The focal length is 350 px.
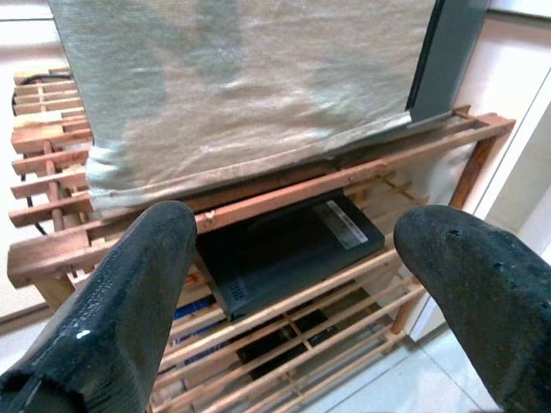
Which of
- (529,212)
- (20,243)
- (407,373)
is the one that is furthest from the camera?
(407,373)

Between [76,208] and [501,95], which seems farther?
[501,95]

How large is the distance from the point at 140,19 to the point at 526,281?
23.1 cm

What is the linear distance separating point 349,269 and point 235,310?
184 millimetres

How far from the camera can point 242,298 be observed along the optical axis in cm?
42.0

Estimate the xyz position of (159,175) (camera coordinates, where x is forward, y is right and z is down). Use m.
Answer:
(0.271, -0.089, -0.021)

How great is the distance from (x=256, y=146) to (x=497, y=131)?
38.0cm

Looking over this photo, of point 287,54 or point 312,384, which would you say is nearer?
point 287,54

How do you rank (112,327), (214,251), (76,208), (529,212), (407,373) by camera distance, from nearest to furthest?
(112,327), (76,208), (214,251), (529,212), (407,373)

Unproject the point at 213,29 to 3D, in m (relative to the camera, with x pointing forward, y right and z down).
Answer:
(0.233, -0.040, -0.115)

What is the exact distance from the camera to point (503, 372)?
0.067 meters

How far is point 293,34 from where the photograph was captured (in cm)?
26.2

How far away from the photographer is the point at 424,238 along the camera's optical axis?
9.0 cm

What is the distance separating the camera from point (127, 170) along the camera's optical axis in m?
0.259

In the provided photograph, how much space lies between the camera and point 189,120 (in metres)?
0.259

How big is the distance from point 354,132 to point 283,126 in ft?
0.287

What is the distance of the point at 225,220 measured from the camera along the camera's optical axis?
0.307m

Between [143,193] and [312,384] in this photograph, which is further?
[312,384]

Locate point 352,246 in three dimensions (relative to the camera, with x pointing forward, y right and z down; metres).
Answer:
(0.496, 0.112, 0.064)

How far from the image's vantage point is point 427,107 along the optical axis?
1.337 ft

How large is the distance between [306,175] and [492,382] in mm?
309

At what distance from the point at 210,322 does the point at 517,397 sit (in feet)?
1.331

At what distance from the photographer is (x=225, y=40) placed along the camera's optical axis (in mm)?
240
